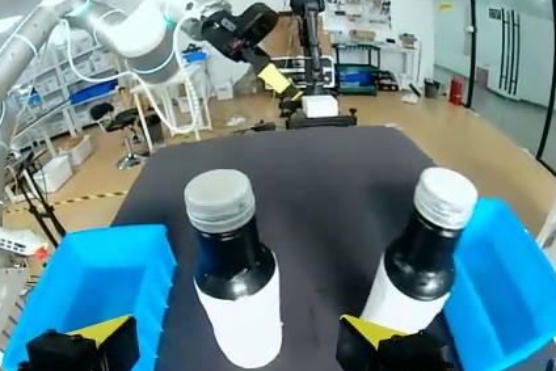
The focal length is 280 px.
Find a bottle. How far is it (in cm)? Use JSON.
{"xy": [236, 272], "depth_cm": 17.2}
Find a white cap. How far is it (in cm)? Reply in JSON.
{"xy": [443, 195], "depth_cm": 12.8}
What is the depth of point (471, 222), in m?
0.315
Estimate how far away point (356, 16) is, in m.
3.146
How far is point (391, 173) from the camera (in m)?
0.497
